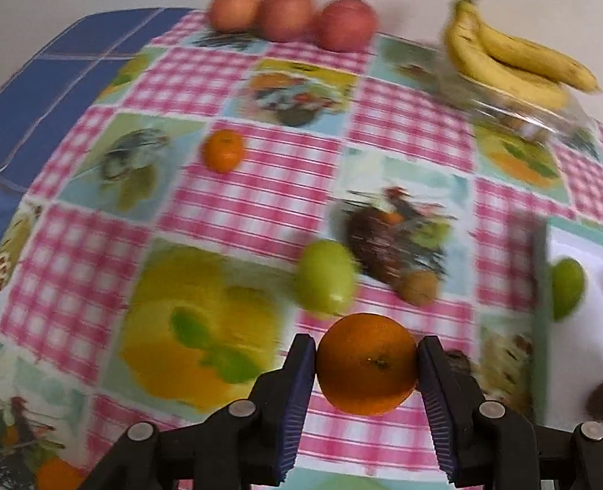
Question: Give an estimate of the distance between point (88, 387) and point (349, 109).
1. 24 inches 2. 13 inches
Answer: 2

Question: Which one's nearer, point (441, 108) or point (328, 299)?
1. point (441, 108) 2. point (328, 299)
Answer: 2

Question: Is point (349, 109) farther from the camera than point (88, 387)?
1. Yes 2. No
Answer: 1

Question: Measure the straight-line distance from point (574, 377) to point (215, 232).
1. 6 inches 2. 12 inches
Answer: 2

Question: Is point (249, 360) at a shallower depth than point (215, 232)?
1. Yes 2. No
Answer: 1

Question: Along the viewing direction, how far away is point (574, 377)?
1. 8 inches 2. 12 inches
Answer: 1

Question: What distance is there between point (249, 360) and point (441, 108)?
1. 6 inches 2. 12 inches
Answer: 2

